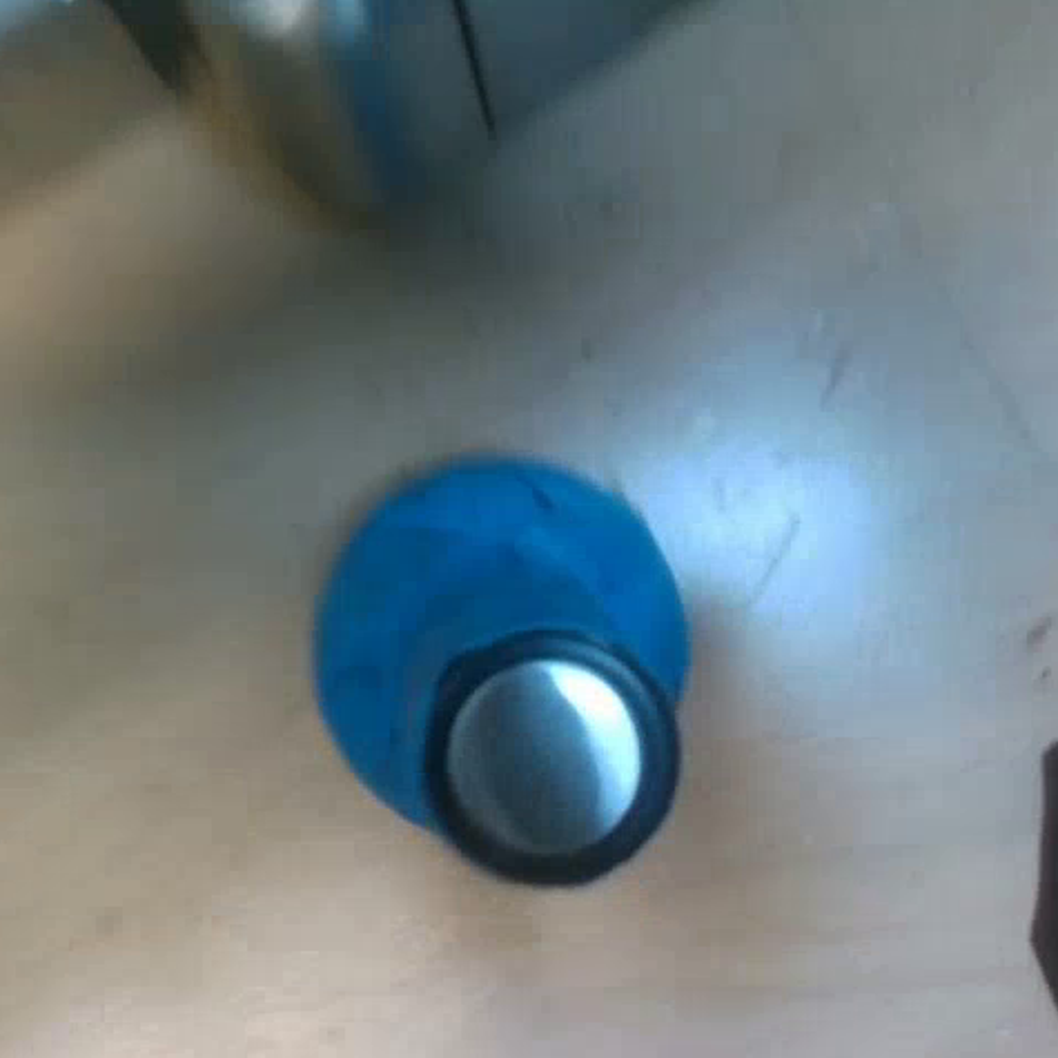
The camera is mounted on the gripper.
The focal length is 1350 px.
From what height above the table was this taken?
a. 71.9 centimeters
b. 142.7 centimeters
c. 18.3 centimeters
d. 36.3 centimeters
c
